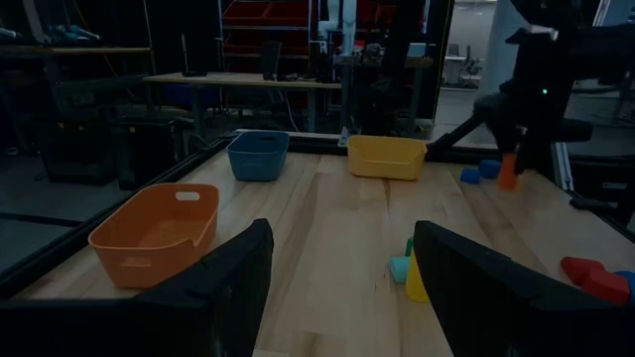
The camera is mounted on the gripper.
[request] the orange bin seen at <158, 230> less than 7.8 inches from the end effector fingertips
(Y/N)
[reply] N.
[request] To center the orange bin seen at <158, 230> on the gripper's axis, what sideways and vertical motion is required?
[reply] Left 8.9 inches / down 6.0 inches.
